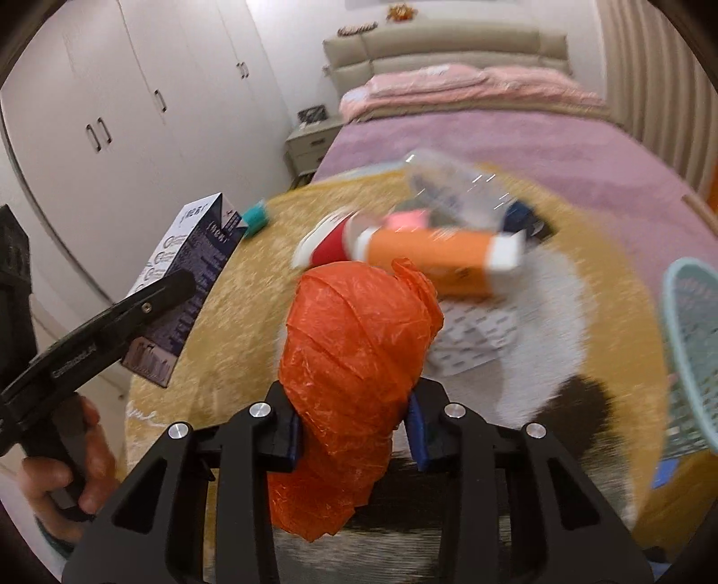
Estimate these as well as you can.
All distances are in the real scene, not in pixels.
**Question:** How far is point (232, 335) to point (365, 392)?
**Answer:** 218 millimeters

**Question:** How far is point (439, 86) from me, looking through this camera?
**Answer:** 1149 millimeters

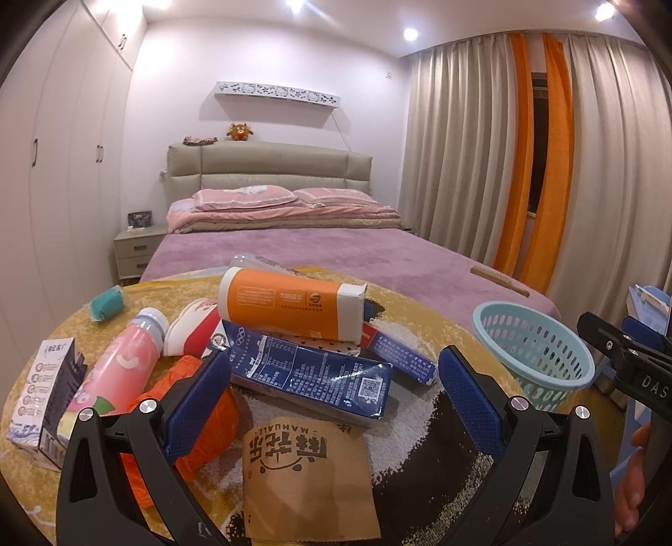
**Question:** How far is point (265, 339) to point (247, 190)?
**Answer:** 1680 millimeters

**Question:** How far is point (351, 366) from me, looking through this camera?
**Answer:** 158 millimeters

